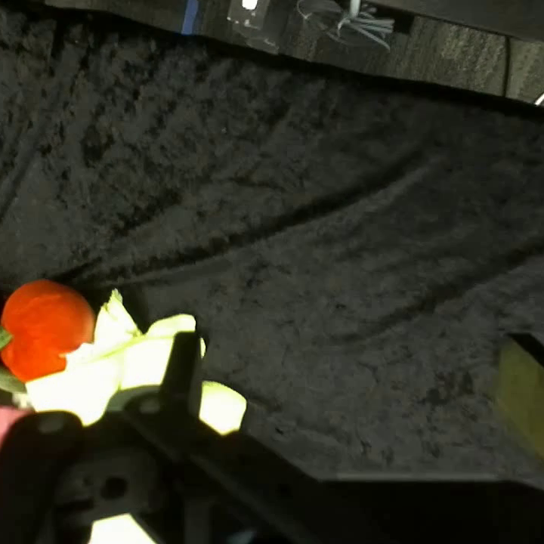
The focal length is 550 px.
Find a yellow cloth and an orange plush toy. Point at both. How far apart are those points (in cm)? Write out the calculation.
Yellow cloth: at (119, 363), depth ≈ 43.4 cm
Orange plush toy: at (48, 314), depth ≈ 41.5 cm
Difference across the image ≈ 6.3 cm
Depth difference = 43.4 − 41.5 = 1.9 cm
Straight-line distance = √(difference across the image² + depth difference²) = √(6.3² + 1.9²) = 6.6 cm
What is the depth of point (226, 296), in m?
0.446
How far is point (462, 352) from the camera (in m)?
0.432
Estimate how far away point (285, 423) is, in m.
0.479
